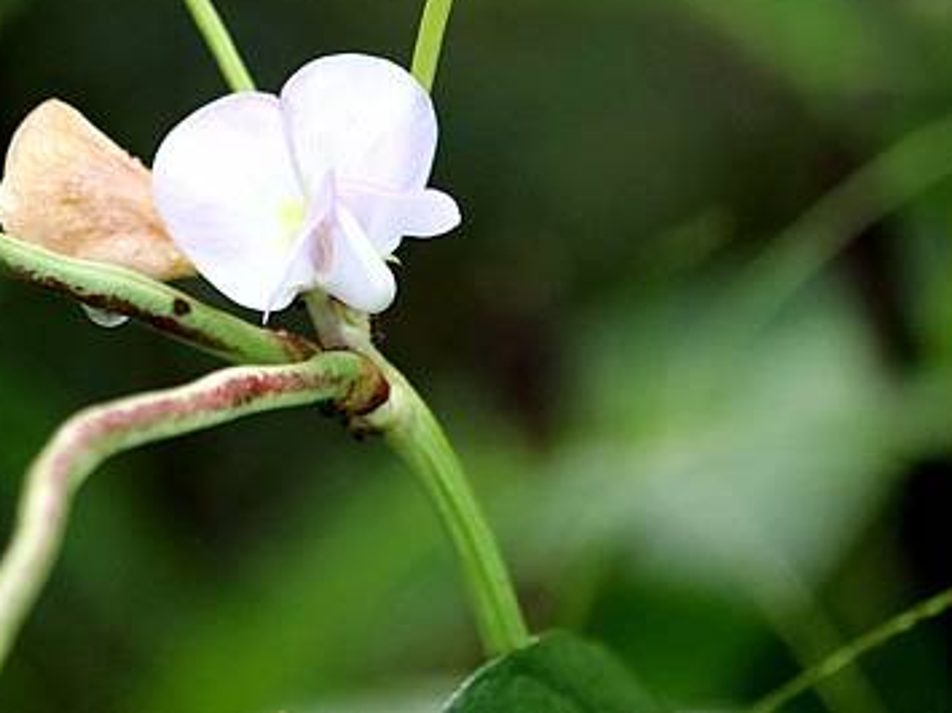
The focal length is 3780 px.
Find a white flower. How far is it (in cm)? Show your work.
Pixel: (304, 183)
Edges: (164, 226), (435, 140)
Size in pixels = √((435 − 164)² + (226 − 140)²) = 284 px
Actual size ≈ 2.6 cm
Distance = focal length × actual size / size in pixels = 3780 × 2.6 / 284 = 34.6 cm
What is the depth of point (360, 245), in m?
0.341
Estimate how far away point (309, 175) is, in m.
0.345
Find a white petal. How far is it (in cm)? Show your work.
Pixel: (231, 197)
Edges: (218, 100), (253, 309)
Size in pixels = √((253 − 218)² + (309 − 100)²) = 212 px
Actual size ≈ 1.9 cm
Distance = focal length × actual size / size in pixels = 3780 × 1.9 / 212 = 33.9 cm
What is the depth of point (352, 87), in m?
0.343
